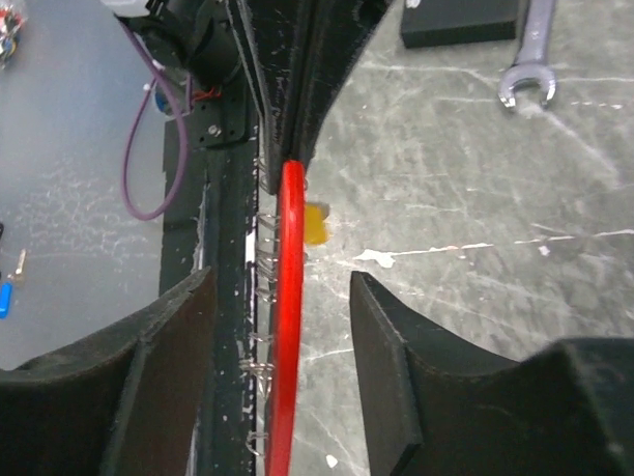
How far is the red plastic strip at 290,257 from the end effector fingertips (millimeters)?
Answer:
17 mm in a straight line.
